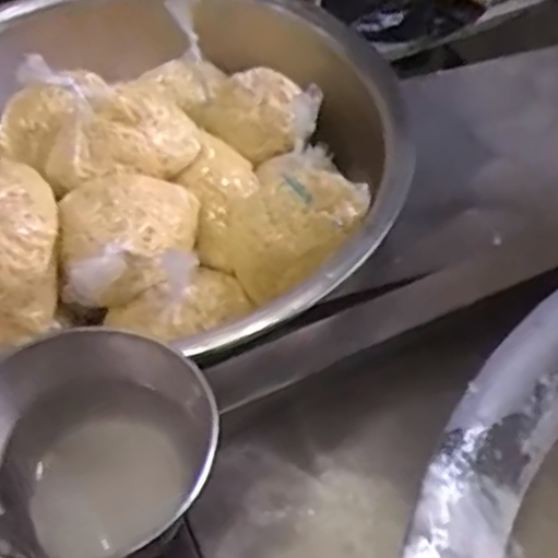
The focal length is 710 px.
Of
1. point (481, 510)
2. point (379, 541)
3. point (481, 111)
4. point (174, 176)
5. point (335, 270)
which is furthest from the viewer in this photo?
point (481, 111)

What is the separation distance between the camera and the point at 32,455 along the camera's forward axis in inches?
23.17

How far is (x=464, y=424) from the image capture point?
1.763ft

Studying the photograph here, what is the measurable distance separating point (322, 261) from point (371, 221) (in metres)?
0.064

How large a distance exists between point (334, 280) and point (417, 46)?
0.575 m

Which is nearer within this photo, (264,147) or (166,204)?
(166,204)

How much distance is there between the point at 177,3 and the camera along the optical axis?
3.046 ft

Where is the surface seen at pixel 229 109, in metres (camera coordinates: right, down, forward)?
(-0.061, -0.208, 0.886)

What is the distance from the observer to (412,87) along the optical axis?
3.494 ft

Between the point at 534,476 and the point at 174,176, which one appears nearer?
the point at 534,476

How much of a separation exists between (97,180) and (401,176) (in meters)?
0.329

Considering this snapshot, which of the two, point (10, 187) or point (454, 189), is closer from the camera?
point (10, 187)

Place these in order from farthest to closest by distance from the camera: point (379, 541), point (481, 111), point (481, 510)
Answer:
point (481, 111), point (379, 541), point (481, 510)

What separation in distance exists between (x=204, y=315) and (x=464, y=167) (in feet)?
1.398

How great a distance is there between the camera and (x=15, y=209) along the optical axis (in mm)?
719

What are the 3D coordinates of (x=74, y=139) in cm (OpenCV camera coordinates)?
(-23.2, -15.8, 81.0)

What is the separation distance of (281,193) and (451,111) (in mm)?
406

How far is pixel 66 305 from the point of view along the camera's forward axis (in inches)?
29.83

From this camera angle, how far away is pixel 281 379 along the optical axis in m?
0.691

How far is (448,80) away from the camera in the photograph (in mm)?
1105

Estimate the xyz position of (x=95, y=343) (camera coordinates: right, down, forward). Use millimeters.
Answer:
(-148, 52, 567)

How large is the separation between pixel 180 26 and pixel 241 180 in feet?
0.747

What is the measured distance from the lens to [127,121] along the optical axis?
816mm
